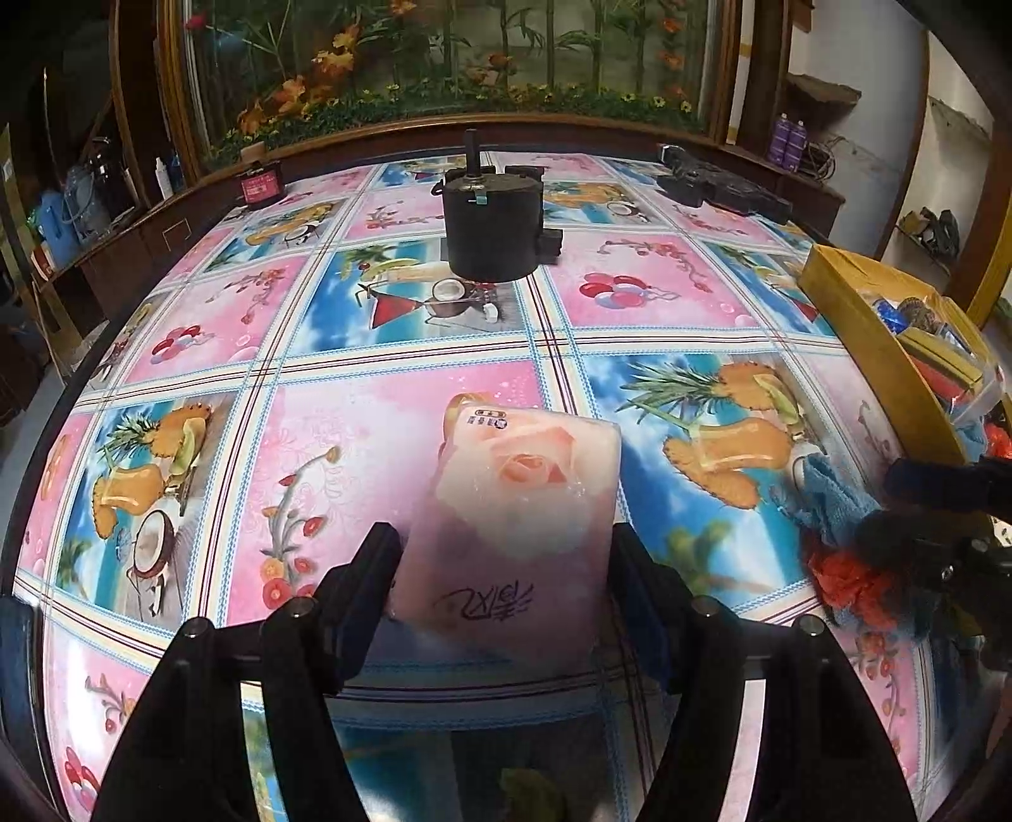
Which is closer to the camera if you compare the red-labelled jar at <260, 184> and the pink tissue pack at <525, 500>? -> The pink tissue pack.
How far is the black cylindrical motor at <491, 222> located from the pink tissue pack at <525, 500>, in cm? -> Approx. 15.6 centimetres.
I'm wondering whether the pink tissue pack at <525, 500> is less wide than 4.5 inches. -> Yes.
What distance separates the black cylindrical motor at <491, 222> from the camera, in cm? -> Approx. 19.0 centimetres.
